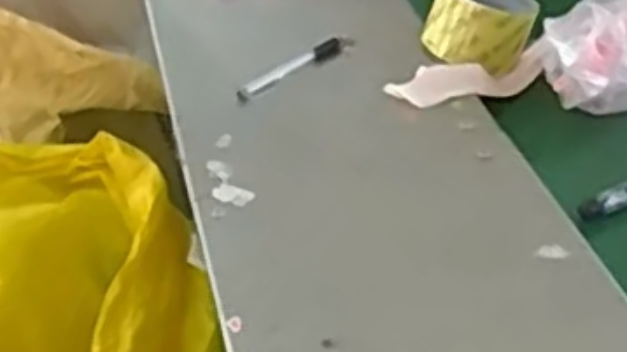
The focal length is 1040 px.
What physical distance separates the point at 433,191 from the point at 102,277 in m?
0.36

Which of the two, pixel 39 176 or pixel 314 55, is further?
pixel 39 176

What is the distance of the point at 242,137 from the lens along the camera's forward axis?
82.5cm

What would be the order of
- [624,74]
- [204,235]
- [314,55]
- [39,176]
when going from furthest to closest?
1. [39,176]
2. [314,55]
3. [624,74]
4. [204,235]

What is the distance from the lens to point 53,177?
1.08 meters

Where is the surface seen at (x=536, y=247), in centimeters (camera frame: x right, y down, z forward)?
(14.5, 4.6, 67.8)

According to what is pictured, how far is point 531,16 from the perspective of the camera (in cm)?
86.1

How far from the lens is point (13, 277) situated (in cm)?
91.4

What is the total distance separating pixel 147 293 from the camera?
91.1 centimetres

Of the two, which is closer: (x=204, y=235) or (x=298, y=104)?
(x=204, y=235)

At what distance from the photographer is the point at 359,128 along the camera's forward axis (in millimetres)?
815

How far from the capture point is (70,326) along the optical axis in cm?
93.9

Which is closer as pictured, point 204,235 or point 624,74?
point 204,235

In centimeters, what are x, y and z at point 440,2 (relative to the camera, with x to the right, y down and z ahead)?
(10.7, -14.7, 87.8)

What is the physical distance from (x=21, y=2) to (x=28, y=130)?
381 millimetres

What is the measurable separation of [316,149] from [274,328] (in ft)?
0.66

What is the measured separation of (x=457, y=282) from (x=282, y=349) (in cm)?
11.9

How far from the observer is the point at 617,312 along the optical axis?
0.62m

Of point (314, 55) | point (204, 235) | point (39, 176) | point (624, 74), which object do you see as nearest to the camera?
point (204, 235)

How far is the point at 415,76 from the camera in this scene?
2.793ft

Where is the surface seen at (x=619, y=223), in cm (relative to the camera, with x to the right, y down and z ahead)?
(21.4, 3.3, 73.3)

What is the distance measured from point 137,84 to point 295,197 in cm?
48.4

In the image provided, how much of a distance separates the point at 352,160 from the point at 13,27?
0.56 meters
